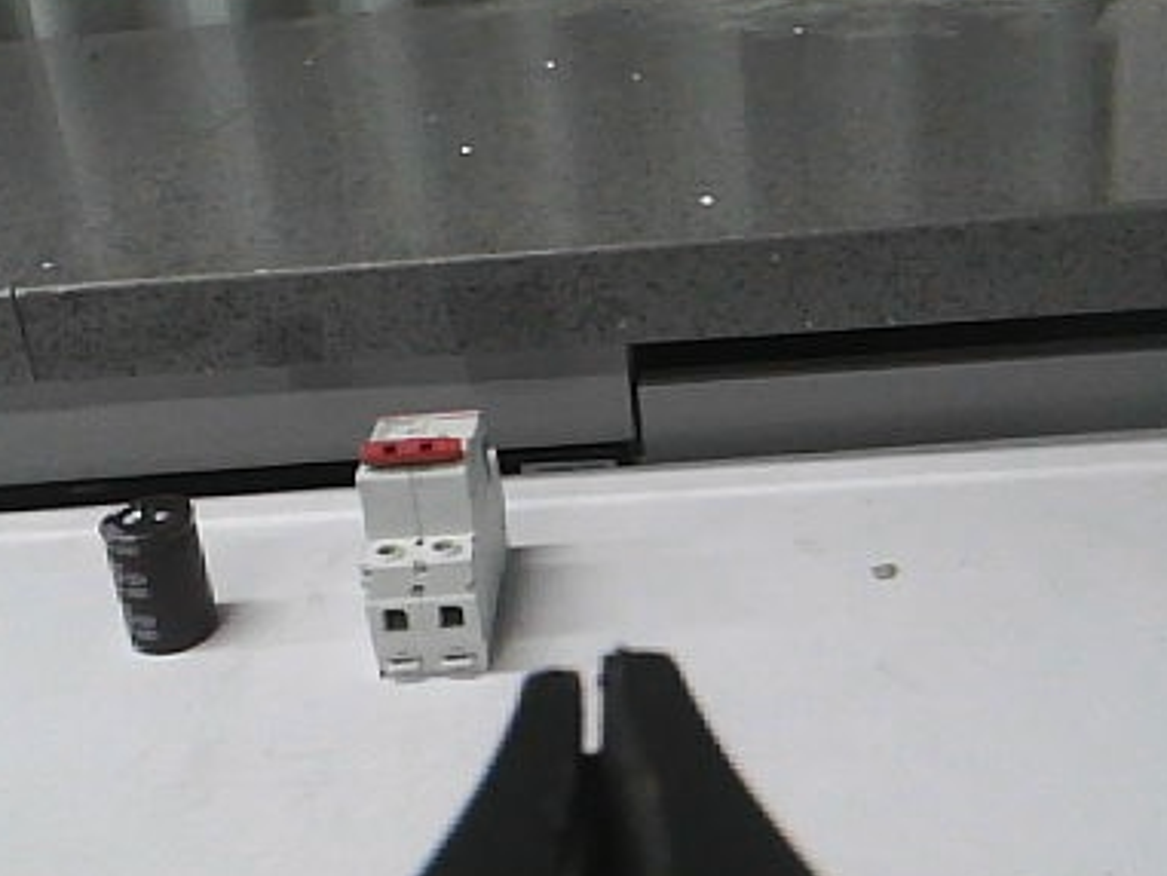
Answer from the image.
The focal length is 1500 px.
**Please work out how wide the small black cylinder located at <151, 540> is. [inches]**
~1.1 inches.

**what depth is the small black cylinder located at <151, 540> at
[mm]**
~491 millimetres.

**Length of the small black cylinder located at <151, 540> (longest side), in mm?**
~52 millimetres.

